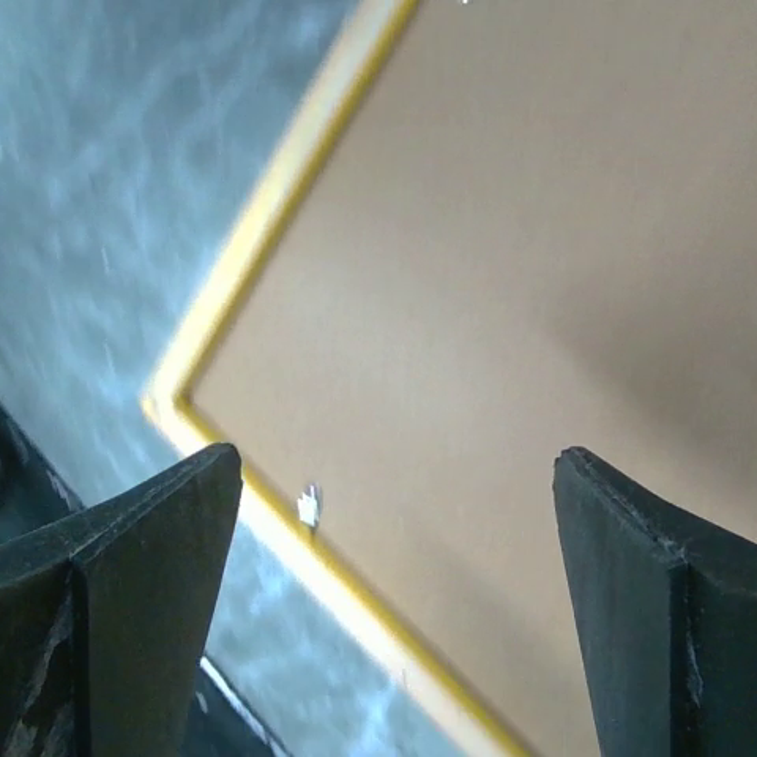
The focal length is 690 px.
The approach depth from the fingertips to the brown backing board at pixel [682, 235] is about 95 mm.
With the gripper as reference, the brown backing board at pixel [682, 235] sits to the right.
